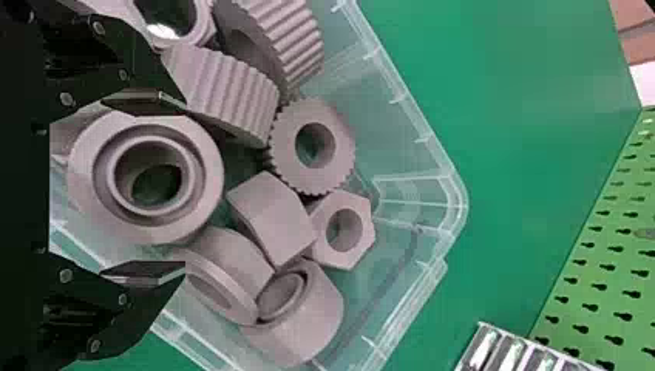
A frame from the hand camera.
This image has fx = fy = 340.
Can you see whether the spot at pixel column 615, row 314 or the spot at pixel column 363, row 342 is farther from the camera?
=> The spot at pixel column 615, row 314.
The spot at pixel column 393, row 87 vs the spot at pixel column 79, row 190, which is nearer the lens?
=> The spot at pixel column 79, row 190.
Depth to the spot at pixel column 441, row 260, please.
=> Roughly 34.1cm.
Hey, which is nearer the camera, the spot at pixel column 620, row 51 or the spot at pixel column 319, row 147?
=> The spot at pixel column 319, row 147.
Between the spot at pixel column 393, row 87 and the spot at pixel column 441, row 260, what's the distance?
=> Roughly 17.9cm.
